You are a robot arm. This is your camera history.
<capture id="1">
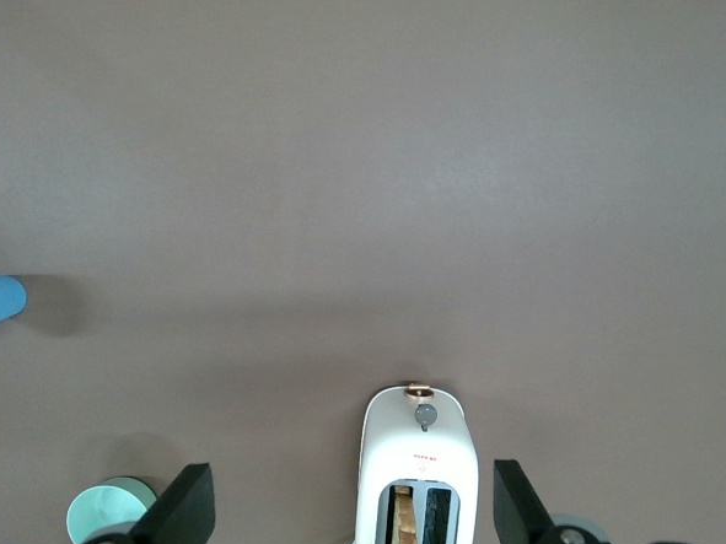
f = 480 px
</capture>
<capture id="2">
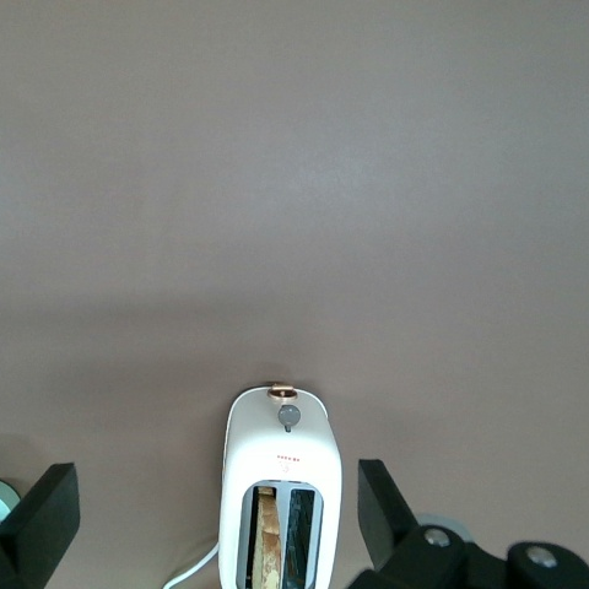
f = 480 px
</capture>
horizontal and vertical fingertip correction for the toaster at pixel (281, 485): Right: 5 centimeters; down: 18 centimeters.
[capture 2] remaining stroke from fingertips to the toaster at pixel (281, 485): 33 centimeters.
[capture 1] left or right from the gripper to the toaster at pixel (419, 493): Right.
